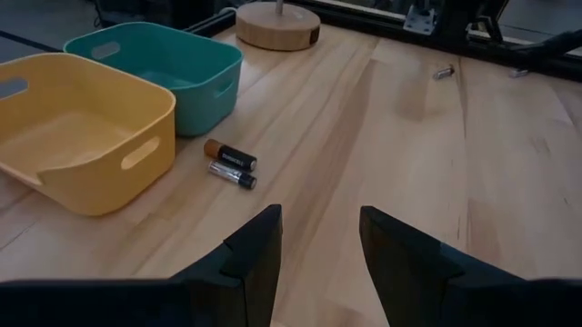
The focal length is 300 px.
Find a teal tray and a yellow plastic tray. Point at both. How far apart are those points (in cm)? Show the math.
Teal tray: at (191, 64), depth ≈ 33.4 cm
Yellow plastic tray: at (87, 140), depth ≈ 26.6 cm
Difference in the image plane ≈ 11.7 cm
Depth difference = 33.4 - 26.6 = 6.8 cm
Straight-line distance = √(difference in the image plane² + depth difference²) = √(11.7² + 6.8²) = 13.5 cm
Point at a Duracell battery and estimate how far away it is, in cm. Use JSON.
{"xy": [219, 151], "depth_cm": 26.0}
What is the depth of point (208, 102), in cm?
26.6
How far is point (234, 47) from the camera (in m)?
0.300
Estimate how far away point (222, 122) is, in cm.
31.2
